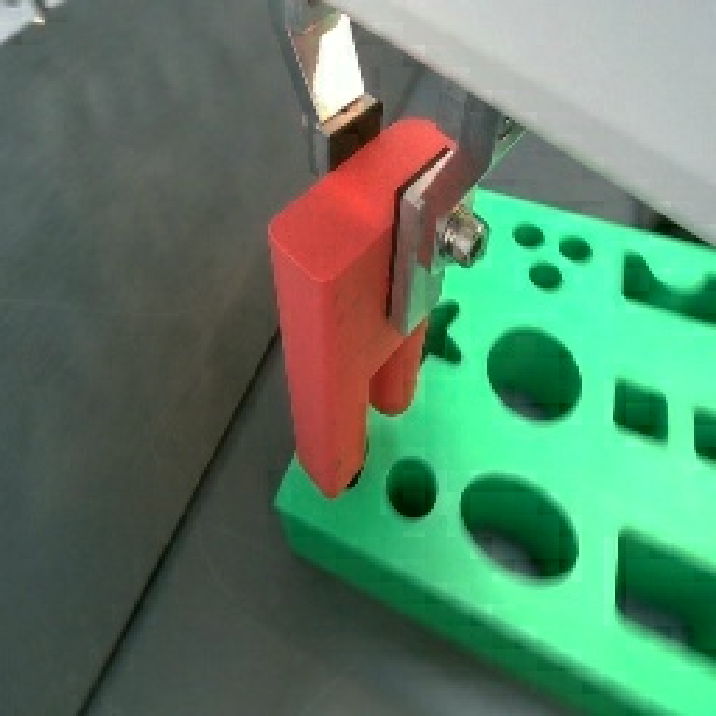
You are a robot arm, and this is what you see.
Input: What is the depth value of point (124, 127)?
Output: Approximately 28.1cm.
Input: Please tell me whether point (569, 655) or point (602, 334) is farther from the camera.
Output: Point (602, 334).
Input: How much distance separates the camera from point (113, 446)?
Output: Approximately 25.1cm.
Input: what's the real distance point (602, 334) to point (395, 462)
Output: Approximately 14.2cm.
